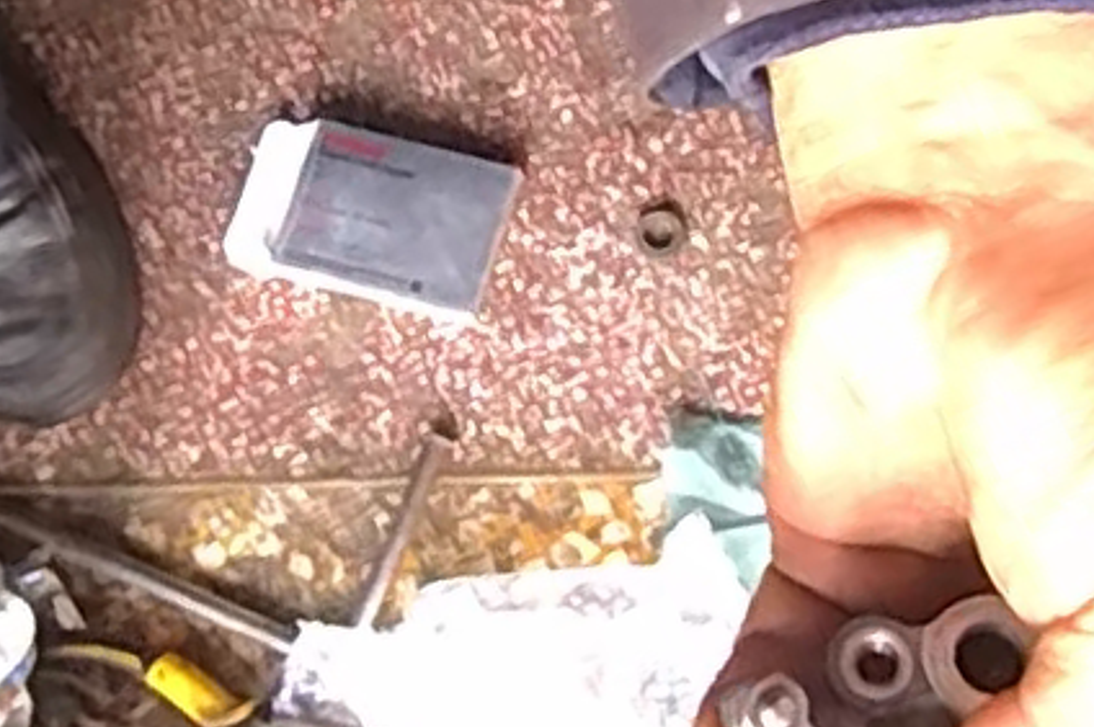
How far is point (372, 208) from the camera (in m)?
0.59
